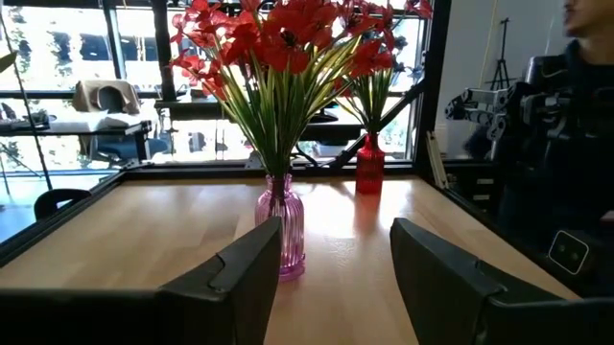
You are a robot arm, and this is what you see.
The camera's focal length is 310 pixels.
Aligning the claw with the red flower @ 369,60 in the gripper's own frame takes 44mm to the right and 58mm up.
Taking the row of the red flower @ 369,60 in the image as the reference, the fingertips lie below it.
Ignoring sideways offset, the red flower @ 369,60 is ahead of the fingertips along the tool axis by 206mm.
